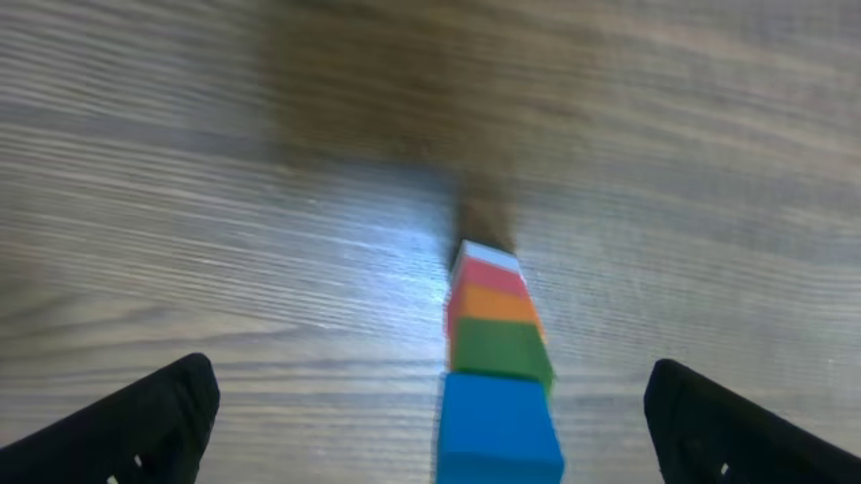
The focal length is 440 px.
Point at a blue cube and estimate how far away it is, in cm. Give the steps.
Location: (498, 442)
Edges: (440, 428), (552, 428)
Size in pixels = 552 − 440 = 112 px
Physical size ≈ 2.6 cm
Depth = focal length × physical size ÷ size in pixels = 440 × 2.6 ÷ 112 = 10.2 cm
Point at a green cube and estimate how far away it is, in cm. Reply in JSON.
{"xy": [498, 350], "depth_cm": 12.8}
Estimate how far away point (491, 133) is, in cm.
19.4
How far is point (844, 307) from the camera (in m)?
0.214
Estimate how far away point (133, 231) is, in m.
0.214
